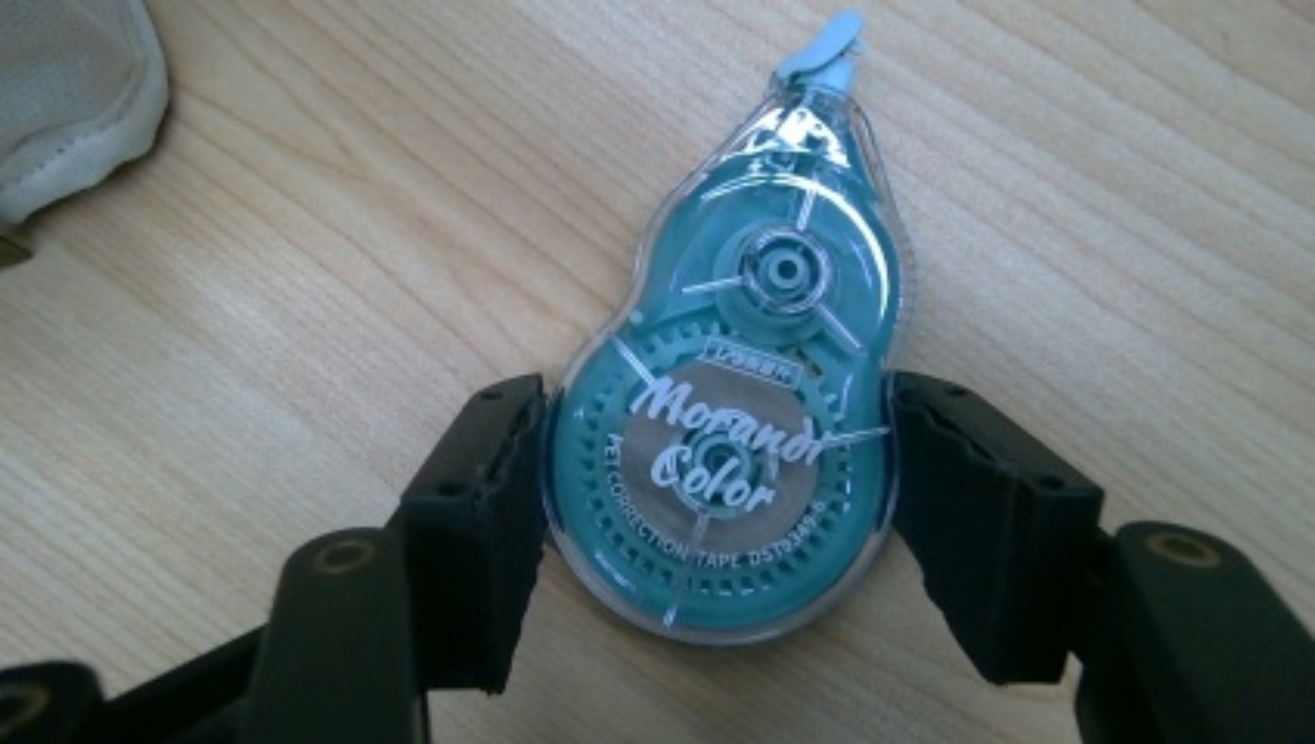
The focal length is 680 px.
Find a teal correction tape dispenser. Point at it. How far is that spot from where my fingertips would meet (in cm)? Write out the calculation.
Where the fingertips would meet: pixel (709, 411), depth ≈ 11.2 cm
Teal correction tape dispenser: pixel (724, 441), depth ≈ 8.1 cm
Ahead = object depth - fingertip depth = 8.1 - 11.2 = -3.1 cm
Right of the fingertips ≈ -0.1 cm
Down from the fingertips ≈ 0.2 cm
Straight-line distance = √(ahead² + right² + down²) = √((-3.1)² + (-0.1)² + 0.2²) = 3.1 cm
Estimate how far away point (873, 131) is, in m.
0.110
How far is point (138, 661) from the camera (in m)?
0.108
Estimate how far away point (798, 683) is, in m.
0.108
